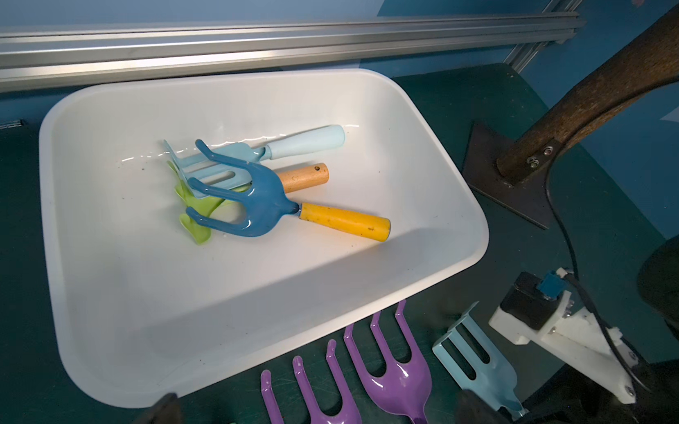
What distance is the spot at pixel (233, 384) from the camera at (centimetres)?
21.1 cm
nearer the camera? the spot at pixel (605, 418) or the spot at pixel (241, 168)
the spot at pixel (605, 418)
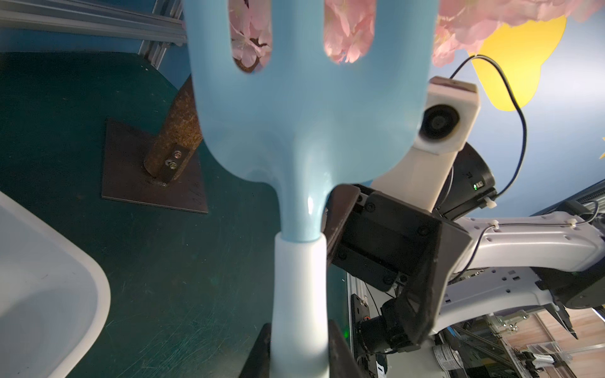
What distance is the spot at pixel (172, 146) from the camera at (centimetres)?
29.7 cm
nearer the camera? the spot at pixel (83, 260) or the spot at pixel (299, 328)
the spot at pixel (299, 328)
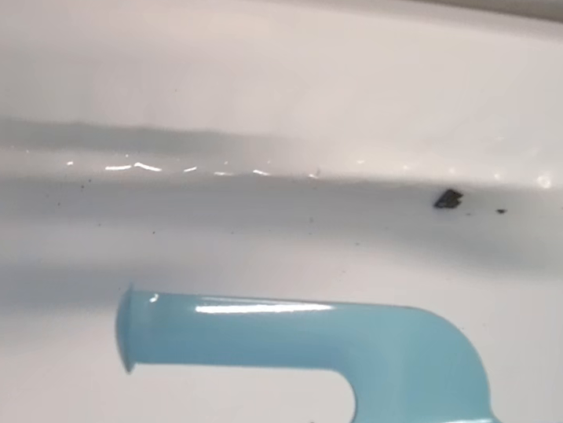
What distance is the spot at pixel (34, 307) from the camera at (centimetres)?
14.0 cm
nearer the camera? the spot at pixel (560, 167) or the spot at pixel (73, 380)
the spot at pixel (73, 380)
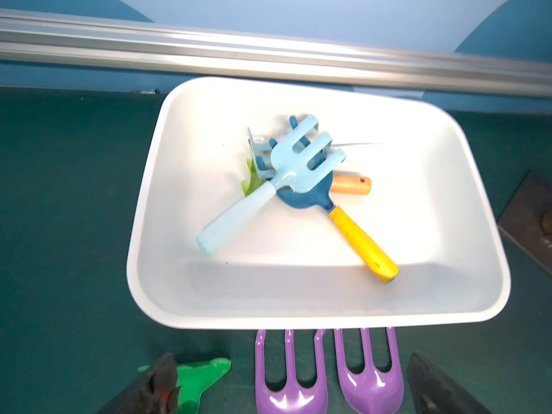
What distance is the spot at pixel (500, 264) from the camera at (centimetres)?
20.5 cm
